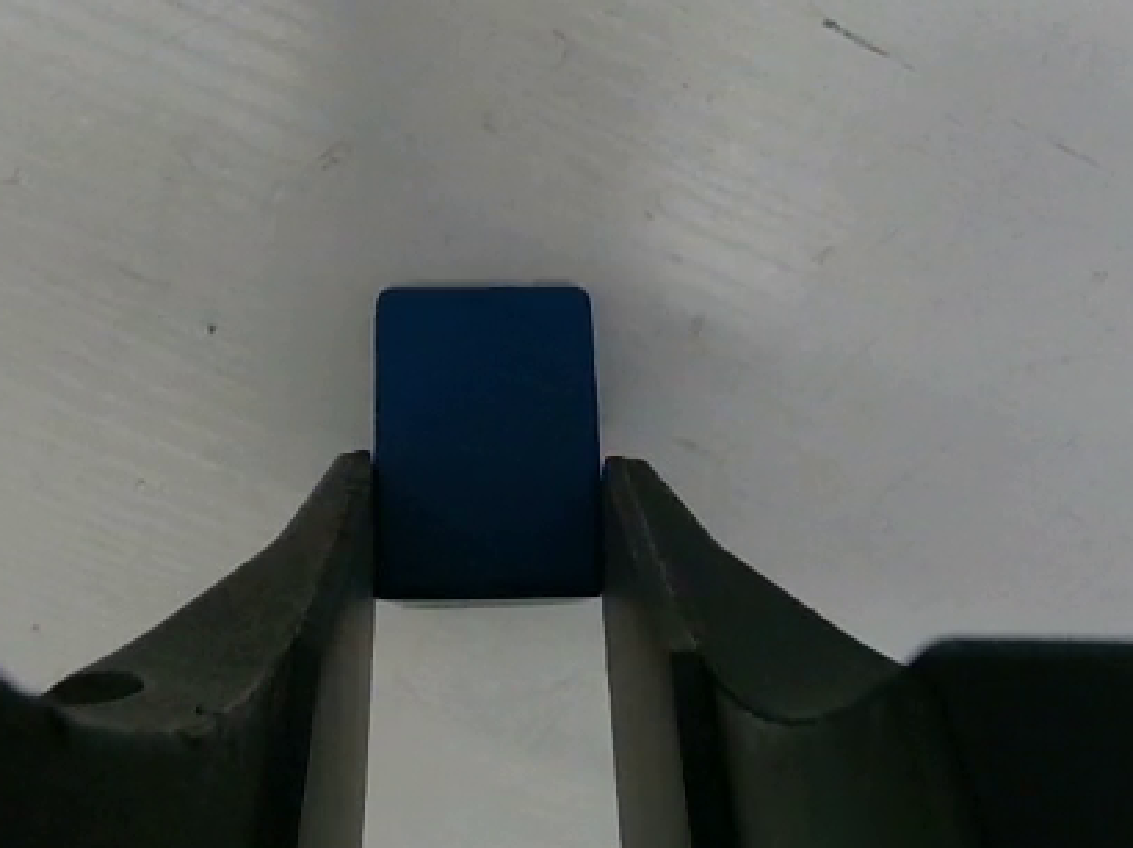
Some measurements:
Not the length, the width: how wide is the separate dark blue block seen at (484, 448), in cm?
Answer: ~2.8 cm
